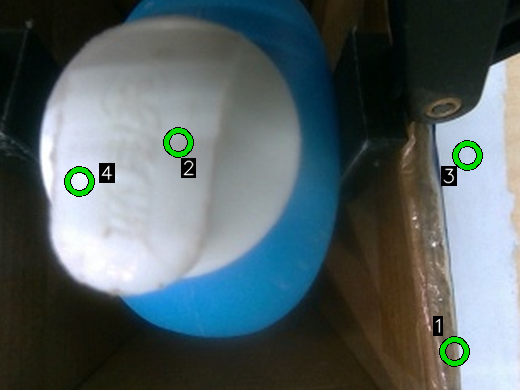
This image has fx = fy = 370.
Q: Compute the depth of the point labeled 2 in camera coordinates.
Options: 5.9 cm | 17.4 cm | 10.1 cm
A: 5.9 cm
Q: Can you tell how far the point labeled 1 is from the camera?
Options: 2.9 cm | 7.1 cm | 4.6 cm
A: 7.1 cm
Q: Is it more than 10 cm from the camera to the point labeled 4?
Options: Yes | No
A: No
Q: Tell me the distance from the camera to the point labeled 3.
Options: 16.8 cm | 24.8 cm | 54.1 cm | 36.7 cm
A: 24.8 cm
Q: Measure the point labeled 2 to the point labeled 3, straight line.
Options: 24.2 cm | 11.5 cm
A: 24.2 cm
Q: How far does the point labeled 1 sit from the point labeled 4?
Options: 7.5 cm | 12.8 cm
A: 7.5 cm
